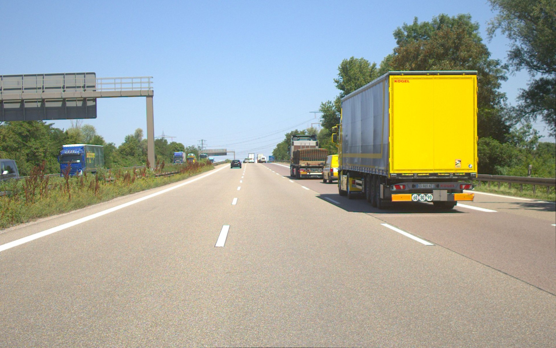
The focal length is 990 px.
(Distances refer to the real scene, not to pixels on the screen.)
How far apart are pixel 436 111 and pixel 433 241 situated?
8975 mm

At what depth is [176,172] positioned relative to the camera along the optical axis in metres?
71.8

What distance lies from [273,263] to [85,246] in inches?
181

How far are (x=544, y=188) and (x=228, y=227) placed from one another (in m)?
23.0

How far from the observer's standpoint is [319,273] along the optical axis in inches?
539

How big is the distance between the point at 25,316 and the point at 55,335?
1162mm

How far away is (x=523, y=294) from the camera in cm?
1144

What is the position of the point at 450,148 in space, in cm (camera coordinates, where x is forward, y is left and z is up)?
(2723, -479, 60)

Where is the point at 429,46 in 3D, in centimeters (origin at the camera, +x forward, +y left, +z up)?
(6980, -1078, 864)

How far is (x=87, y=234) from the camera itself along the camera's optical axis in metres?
20.9

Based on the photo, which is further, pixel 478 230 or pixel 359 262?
pixel 478 230

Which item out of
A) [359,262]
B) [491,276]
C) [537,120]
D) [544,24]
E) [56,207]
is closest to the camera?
[491,276]

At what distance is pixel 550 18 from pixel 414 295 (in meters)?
58.6

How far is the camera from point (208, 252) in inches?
659

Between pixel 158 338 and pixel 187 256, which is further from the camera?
pixel 187 256

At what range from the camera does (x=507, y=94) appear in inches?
2779

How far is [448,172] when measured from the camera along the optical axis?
89.8 feet

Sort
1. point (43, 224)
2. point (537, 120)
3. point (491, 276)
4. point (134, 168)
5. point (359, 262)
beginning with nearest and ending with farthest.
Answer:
1. point (491, 276)
2. point (359, 262)
3. point (43, 224)
4. point (134, 168)
5. point (537, 120)

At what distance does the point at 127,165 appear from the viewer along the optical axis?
51971 mm

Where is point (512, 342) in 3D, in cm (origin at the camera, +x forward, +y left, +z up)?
(844, -201, -145)

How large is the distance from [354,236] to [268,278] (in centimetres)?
728

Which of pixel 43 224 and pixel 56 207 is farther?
pixel 56 207

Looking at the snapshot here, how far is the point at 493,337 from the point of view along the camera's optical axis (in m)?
8.67
